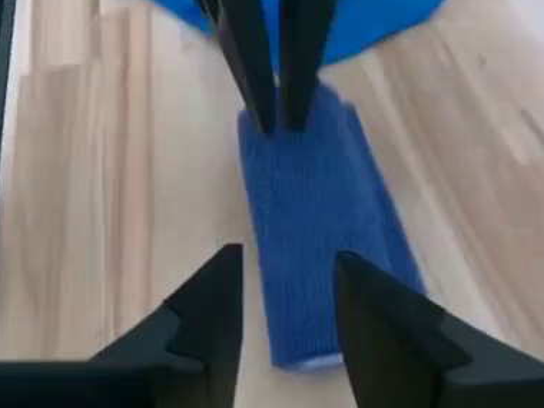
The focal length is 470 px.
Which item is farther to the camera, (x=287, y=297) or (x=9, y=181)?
(x=9, y=181)

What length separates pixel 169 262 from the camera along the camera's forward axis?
0.612 ft

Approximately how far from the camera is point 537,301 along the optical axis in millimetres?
172

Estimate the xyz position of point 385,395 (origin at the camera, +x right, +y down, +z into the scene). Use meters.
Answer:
(0.018, 0.031, 0.078)

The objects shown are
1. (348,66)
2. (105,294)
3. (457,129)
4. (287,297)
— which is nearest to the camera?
(287,297)

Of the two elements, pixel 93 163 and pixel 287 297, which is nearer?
pixel 287 297

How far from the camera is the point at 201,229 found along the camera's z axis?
0.632 feet

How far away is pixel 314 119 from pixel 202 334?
0.400 feet

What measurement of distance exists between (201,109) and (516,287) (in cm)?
15.3

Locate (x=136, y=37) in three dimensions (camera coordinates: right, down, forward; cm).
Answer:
(-7.5, -9.2, 24.9)

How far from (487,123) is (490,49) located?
0.153ft

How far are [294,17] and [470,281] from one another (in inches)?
4.50

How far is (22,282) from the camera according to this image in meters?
0.186

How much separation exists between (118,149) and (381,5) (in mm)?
155

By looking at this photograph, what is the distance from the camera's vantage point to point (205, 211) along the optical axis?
0.196 m

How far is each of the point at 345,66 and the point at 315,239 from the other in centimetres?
11.4

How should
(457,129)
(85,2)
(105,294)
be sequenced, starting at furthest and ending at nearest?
(85,2)
(457,129)
(105,294)

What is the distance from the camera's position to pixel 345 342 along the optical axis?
96 millimetres

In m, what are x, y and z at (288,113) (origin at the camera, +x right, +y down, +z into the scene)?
(0.005, -0.028, 0.143)

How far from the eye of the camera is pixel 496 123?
0.683ft

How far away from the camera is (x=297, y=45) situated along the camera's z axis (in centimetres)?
13.6

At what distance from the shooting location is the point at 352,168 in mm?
164

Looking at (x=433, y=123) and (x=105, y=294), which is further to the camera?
(x=433, y=123)
